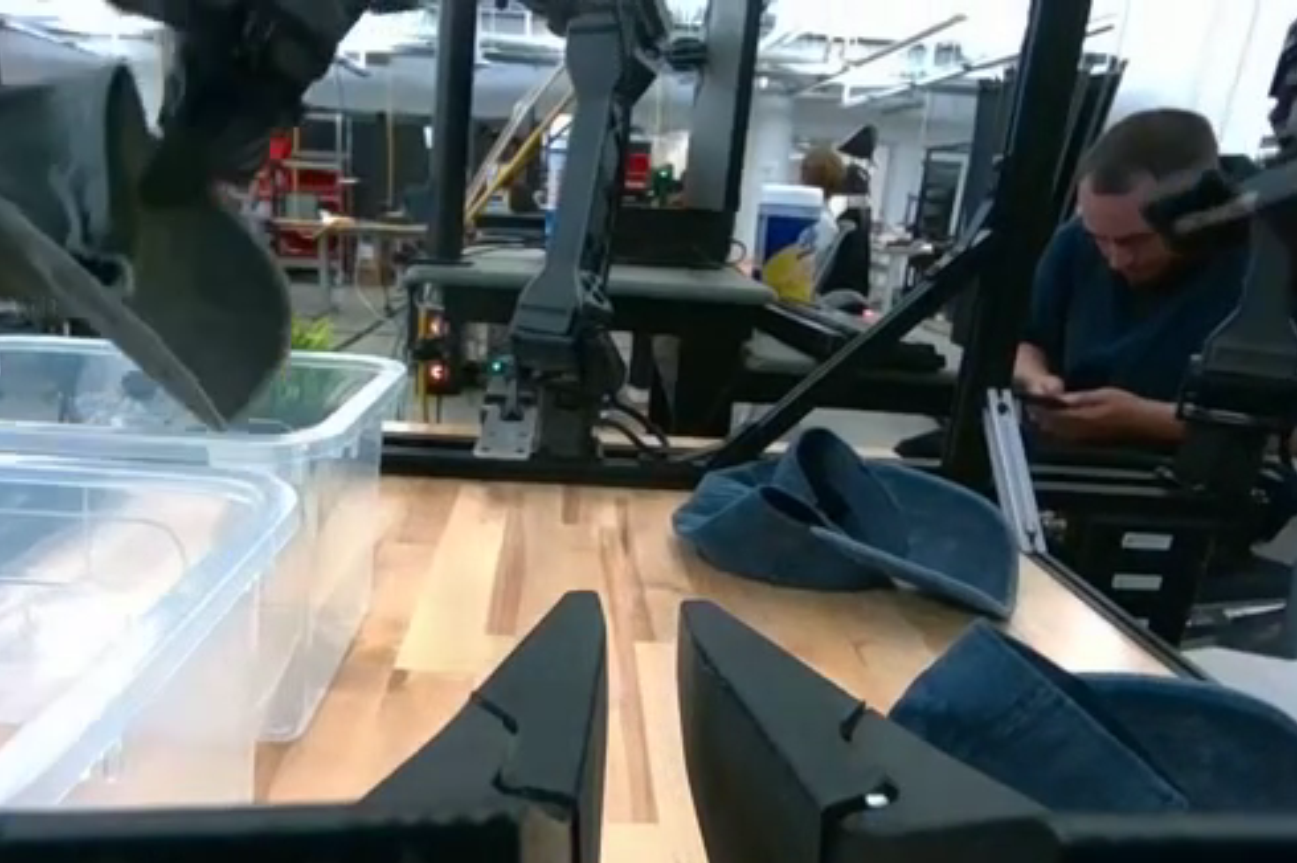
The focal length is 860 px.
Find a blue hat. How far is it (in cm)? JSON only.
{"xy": [922, 520], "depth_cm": 62.4}
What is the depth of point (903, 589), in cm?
56.9
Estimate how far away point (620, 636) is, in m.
0.492
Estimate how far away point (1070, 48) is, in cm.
56.5
